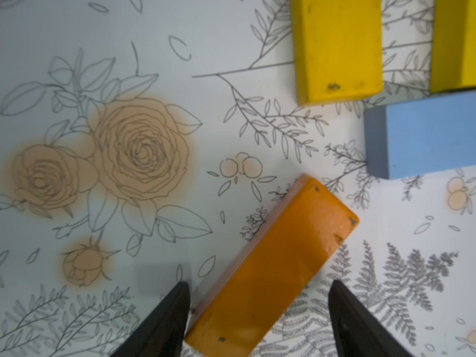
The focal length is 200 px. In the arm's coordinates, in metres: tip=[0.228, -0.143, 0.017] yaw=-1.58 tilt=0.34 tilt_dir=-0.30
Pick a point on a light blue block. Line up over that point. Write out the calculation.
Light blue block: pixel (467, 128)
Where the gripper would land: (256, 290)
Gap right in the image ≈ 0.085 m
Gap up in the image ≈ 0.071 m
Image right, in the arm's axes = (cos(yaw), sin(yaw)) = (cos(-1.58), sin(-1.58)) = (-0.009, -1.000)
Image up, in the arm's axes = (-sin(yaw), cos(yaw)) = (1.000, -0.009)
Move = gap right × image right + gap up × image up = 0.085 × (-0.009, -1.000) + 0.071 × (1.000, -0.009) = (0.070, -0.086) m
Target = tip + move = (0.228, -0.143) + (0.070, -0.086) = (0.298, -0.229) m
Length of the move = √(0.070² + (-0.086)²) = 0.111 m
Lined up before moving (within 0.02 m)? 0.111 ≥ 0.02, so no
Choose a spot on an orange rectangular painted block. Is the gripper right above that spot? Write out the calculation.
Orange rectangular painted block: pixel (310, 224)
Where the gripper would land: (256, 290)
Gap right in the image ≈ 0.022 m
Gap up in the image ≈ 0.034 m
Image right, in the arm's axes = (cos(yaw), sin(yaw)) = (cos(-1.58), sin(-1.58)) = (-0.009, -1.000)
Image up, in the arm's axes = (-sin(yaw), cos(yaw)) = (1.000, -0.009)
Move = gap right × image right + gap up × image up = 0.022 × (-0.009, -1.000) + 0.034 × (1.000, -0.009) = (0.034, -0.022) m
Target = tip + move = (0.228, -0.143) + (0.034, -0.022) = (0.262, -0.165) m
Length of the move = √(0.034² + (-0.022)²) = 0.040 m
Lined up (within 0.02 m)? 0.040 ≥ 0.02, so no
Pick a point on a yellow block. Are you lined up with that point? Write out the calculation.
Yellow block: pixel (338, 26)
Where the gripper would land: (256, 290)
Gap right in the image ≈ 0.028 m
Gap up in the image ≈ 0.103 m
Image right, in the arm's axes = (cos(yaw), sin(yaw)) = (cos(-1.58), sin(-1.58)) = (-0.009, -1.000)
Image up, in the arm's axes = (-sin(yaw), cos(yaw)) = (1.000, -0.009)
Move = gap right × image right + gap up × image up = 0.028 × (-0.009, -1.000) + 0.103 × (1.000, -0.009) = (0.103, -0.029) m
Target = tip + move = (0.228, -0.143) + (0.103, -0.029) = (0.331, -0.172) m
Length of the move = √(0.103² + (-0.029)²) = 0.107 m
Lined up (within 0.02 m)? 0.107 ≥ 0.02, so no
